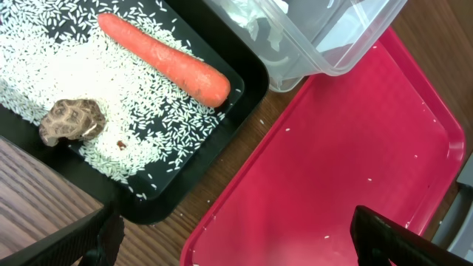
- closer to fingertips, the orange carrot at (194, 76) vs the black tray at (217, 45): the orange carrot
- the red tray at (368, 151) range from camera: 33.4 cm
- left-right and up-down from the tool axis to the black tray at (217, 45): left by 1.9 cm; up by 4.5 cm
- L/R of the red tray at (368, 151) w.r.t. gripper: right
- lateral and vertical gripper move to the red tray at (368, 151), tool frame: right by 18.5 cm; down by 9.7 cm
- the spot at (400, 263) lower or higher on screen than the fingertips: lower
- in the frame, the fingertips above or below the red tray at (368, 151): below
